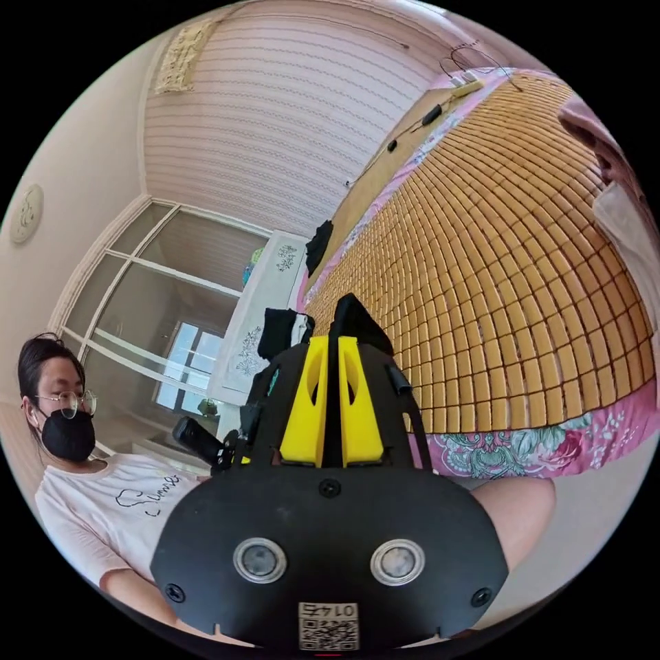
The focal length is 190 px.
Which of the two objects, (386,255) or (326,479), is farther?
(386,255)

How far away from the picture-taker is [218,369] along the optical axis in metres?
1.370

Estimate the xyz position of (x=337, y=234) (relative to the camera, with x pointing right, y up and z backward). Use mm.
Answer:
(48, 756, -1328)

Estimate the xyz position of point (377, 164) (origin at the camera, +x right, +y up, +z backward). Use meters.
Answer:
(0.317, 1.171, -0.987)

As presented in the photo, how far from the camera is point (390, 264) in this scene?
0.548 m

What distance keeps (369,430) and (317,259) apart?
5.600 feet

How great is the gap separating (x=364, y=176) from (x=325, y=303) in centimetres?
111.6

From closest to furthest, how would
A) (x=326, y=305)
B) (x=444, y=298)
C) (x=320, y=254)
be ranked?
(x=444, y=298), (x=326, y=305), (x=320, y=254)

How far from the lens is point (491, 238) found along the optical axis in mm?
237

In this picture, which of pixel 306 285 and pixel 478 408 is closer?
pixel 478 408

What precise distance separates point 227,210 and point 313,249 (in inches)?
47.91

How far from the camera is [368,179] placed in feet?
3.478

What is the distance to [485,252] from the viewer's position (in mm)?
249

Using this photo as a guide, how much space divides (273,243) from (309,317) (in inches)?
52.27

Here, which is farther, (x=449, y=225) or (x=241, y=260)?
(x=241, y=260)

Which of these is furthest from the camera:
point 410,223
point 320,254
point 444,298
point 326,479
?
point 320,254

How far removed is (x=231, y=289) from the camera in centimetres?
169.1

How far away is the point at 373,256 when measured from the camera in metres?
0.666

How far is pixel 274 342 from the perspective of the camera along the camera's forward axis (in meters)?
1.044

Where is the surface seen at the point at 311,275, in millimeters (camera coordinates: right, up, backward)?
(-191, 564, -1737)

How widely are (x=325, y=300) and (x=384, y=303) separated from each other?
569 millimetres

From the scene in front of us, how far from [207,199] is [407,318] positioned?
2.501 metres

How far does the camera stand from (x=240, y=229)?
6.451 ft
